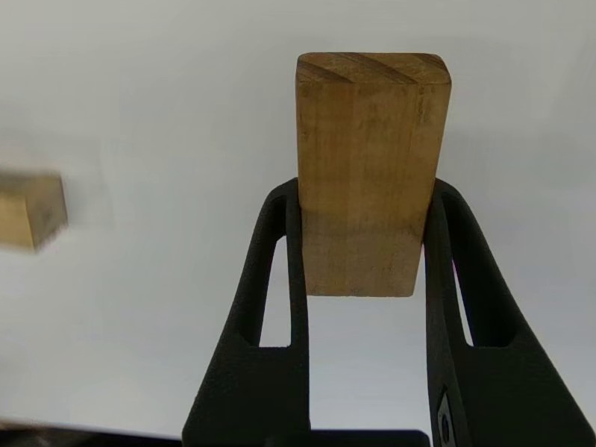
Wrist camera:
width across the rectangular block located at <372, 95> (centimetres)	3
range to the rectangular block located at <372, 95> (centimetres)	11
